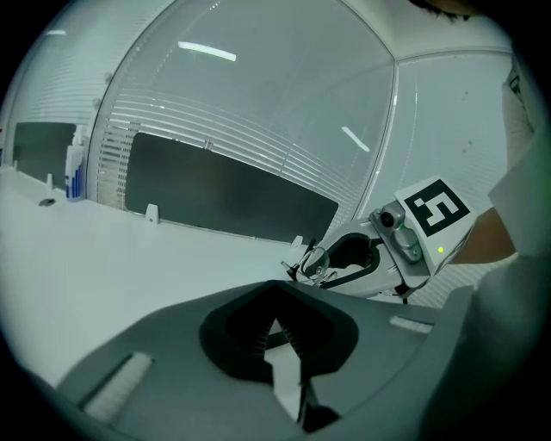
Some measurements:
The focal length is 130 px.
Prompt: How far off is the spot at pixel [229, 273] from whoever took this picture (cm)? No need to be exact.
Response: It's about 29 centimeters away.

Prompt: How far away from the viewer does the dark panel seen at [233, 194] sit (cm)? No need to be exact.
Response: Somewhere near 39 centimeters.

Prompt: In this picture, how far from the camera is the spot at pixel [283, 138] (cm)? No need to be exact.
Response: That's 42 centimeters.

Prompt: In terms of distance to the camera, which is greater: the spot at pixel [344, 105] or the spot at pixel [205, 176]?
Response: The spot at pixel [344, 105] is further.

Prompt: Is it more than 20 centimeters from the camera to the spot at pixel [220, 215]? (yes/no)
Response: Yes.

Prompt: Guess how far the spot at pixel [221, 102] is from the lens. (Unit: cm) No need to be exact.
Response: The depth is 30 centimeters.

